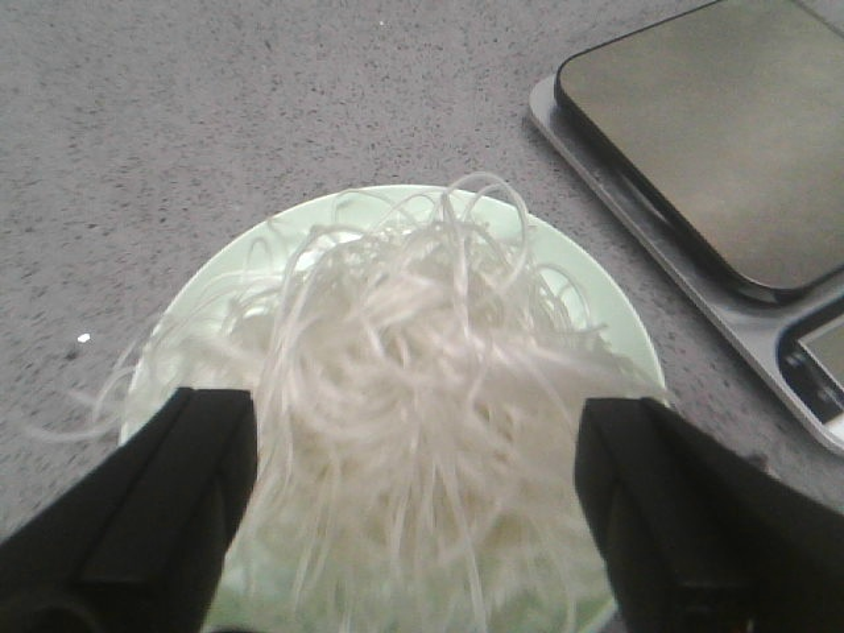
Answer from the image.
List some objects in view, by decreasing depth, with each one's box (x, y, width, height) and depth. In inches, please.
silver digital scale: [530, 0, 314, 455]; 10.4 in
pale green plate: [138, 185, 527, 448]; 9.2 in

